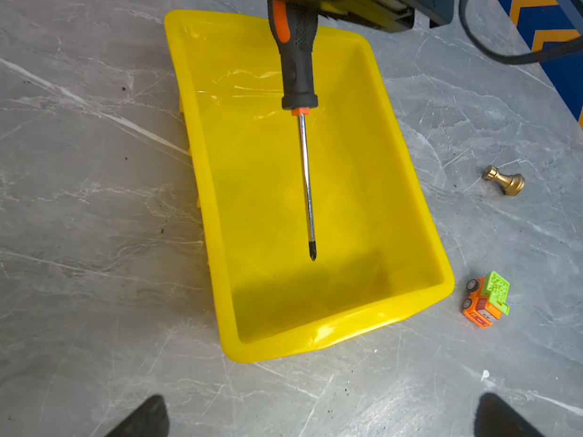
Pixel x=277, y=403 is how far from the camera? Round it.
9 inches.

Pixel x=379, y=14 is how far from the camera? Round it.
6 inches.

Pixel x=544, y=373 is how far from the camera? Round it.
12 inches.

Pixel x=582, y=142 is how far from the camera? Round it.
20 inches.

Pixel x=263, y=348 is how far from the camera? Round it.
7 inches.

